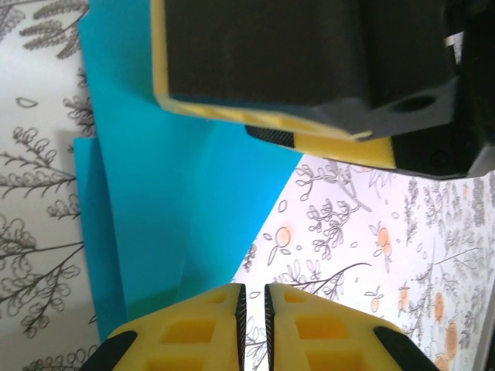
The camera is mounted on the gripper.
### Left of the end effector or right of it, where's the creased bright cyan-blue paper sheet at 100,246?
Left

### Does pointing the jaws straight at the creased bright cyan-blue paper sheet at 100,246 require an upward or a downward shift in the gripper camera image?
Up

